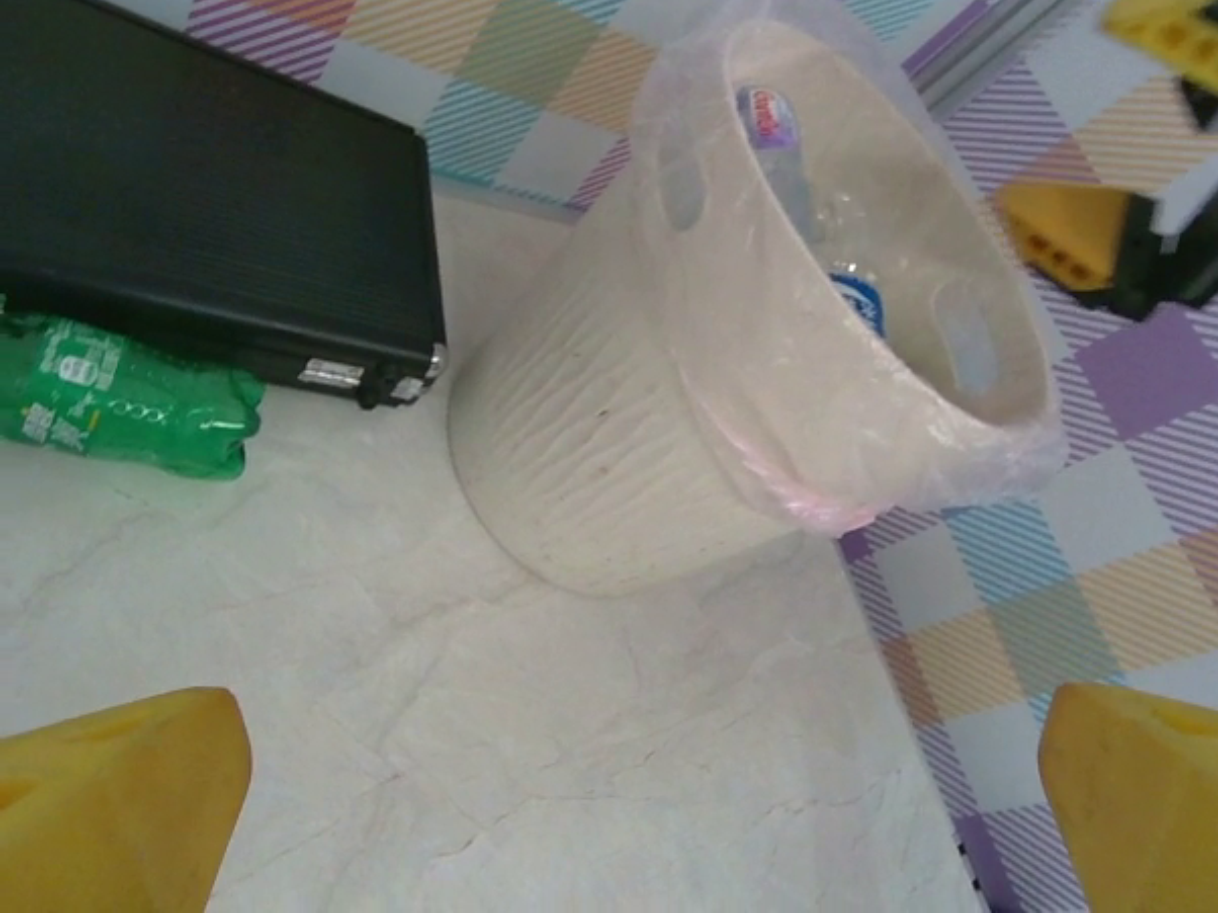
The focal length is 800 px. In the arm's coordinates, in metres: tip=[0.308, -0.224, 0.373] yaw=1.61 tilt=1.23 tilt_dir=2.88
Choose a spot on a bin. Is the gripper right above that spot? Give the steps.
Bin: pixel (680, 401)
Where the gripper would land: below the image
Gap right in the image ≈ 0.142 m
Gap up in the image ≈ 0.217 m
Image right, in the arm's axes = (cos(yaw), sin(yaw)) = (cos(1.61), sin(1.61)) = (-0.039, 0.999)
Image up, in the arm's axes = (-sin(yaw), cos(yaw)) = (-0.999, -0.039)
Move = gap right × image right + gap up × image up = 0.142 × (-0.039, 0.999) + 0.217 × (-0.999, -0.039) = (-0.222, 0.133) m
Goal = tip + move = (0.308, -0.224) + (-0.222, 0.133) = (0.086, -0.091) m
Distance to move = √((-0.222)² + 0.133²) = 0.259 m
Lined up (within 0.02 m)? 0.259 ≥ 0.02, so no
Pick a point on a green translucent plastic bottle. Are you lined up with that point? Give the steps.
Green translucent plastic bottle: pixel (88, 391)
Where the gripper would land: below the image
Gap right in the image ≈ -0.081 m
Gap up in the image ≈ 0.204 m
Image right, in the arm's axes = (cos(yaw), sin(yaw)) = (cos(1.61), sin(1.61)) = (-0.039, 0.999)
Image up, in the arm's axes = (-sin(yaw), cos(yaw)) = (-0.999, -0.039)
Move = gap right × image right + gap up × image up = -0.081 × (-0.039, 0.999) + 0.204 × (-0.999, -0.039) = (-0.201, -0.089) m
Goal = tip + move = (0.308, -0.224) + (-0.201, -0.089) = (0.107, -0.313) m
Distance to move = √((-0.201)² + (-0.089)²) = 0.220 m
Lined up (within 0.02 m)? 0.220 ≥ 0.02, so no
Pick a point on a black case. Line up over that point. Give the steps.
Black case: pixel (209, 209)
Where the gripper would land: below the image
Gap right in the image ≈ -0.072 m
Gap up in the image ≈ 0.330 m
Image right, in the arm's axes = (cos(yaw), sin(yaw)) = (cos(1.61), sin(1.61)) = (-0.039, 0.999)
Image up, in the arm's axes = (-sin(yaw), cos(yaw)) = (-0.999, -0.039)
Move = gap right × image right + gap up × image up = -0.072 × (-0.039, 0.999) + 0.330 × (-0.999, -0.039) = (-0.327, -0.085) m
Goal = tip + move = (0.308, -0.224) + (-0.327, -0.085) = (-0.019, -0.309) m
Distance to move = √((-0.327)² + (-0.085)²) = 0.338 m
Already lined up (within 0.02 m)? 0.338 ≥ 0.02, so no
